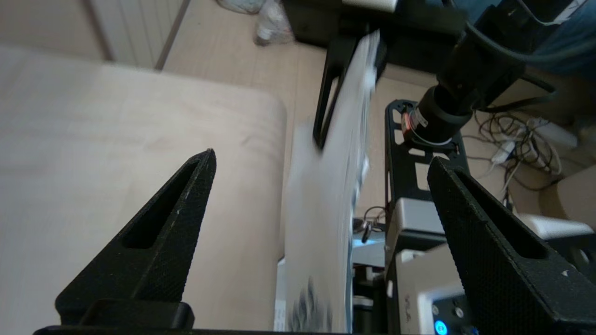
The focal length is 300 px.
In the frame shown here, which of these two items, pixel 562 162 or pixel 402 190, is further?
pixel 562 162

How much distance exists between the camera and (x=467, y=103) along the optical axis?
1.453ft

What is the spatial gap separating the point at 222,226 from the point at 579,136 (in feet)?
7.27

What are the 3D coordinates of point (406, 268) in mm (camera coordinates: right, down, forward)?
(154, 137, 429)

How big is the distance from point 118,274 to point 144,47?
120.6 centimetres

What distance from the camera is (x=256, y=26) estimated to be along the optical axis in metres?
1.53

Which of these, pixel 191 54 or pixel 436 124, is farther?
pixel 191 54

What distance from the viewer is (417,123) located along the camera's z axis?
536 mm

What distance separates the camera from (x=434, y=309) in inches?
15.02

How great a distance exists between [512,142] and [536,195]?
11.12 inches

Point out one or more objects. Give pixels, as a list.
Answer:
- blurred bag (316, 223)

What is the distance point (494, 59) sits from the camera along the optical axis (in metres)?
0.39

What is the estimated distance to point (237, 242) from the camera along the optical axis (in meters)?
0.25

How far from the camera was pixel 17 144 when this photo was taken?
0.25 m

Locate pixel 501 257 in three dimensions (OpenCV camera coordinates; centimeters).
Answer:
(5.2, 2.2, 7.7)

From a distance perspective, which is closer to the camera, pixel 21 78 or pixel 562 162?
pixel 21 78

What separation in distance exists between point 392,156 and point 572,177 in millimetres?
1305

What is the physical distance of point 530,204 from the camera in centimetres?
139.4
